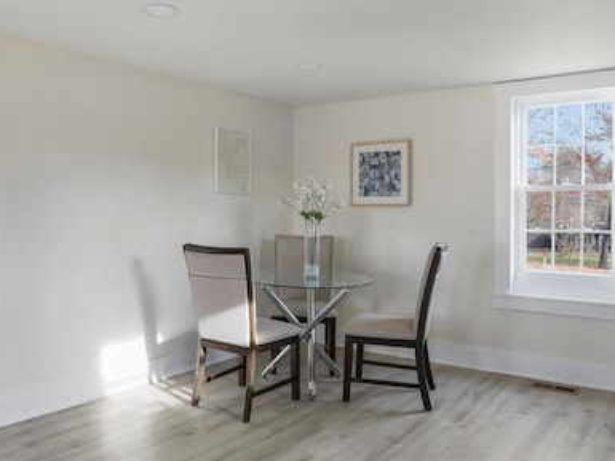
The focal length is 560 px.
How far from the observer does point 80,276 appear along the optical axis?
3.49 metres

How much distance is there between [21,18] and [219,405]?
2533mm

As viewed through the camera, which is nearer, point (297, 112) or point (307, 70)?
point (307, 70)

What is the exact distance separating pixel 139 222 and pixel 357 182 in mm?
2102

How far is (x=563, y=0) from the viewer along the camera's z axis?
2.74 metres

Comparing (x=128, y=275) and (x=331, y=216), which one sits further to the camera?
(x=331, y=216)

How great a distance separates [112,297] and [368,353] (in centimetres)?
232

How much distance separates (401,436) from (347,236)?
2.29 m

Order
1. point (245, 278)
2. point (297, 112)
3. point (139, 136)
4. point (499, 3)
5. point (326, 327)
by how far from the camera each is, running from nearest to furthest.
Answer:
point (499, 3) < point (245, 278) < point (139, 136) < point (326, 327) < point (297, 112)

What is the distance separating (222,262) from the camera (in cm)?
329

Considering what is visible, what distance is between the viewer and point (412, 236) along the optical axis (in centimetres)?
490

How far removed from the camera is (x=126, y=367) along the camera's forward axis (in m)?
3.80

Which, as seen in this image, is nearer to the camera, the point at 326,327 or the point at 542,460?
the point at 542,460

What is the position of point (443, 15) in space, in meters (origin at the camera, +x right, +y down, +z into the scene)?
(0.68, -1.09, 2.89)

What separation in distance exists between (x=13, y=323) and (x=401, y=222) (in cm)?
317

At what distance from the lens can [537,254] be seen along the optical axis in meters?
4.56

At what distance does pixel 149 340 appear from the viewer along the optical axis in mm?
3976

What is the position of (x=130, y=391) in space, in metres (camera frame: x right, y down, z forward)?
(-1.22, 1.11, 3.75)

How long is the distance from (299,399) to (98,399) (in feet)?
4.33

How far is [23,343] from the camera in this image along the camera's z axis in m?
3.19

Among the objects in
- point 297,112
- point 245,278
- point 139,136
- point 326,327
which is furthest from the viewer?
point 297,112

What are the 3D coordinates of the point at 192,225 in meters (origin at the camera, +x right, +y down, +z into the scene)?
(-0.91, -0.04, 4.34)

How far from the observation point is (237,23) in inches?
116
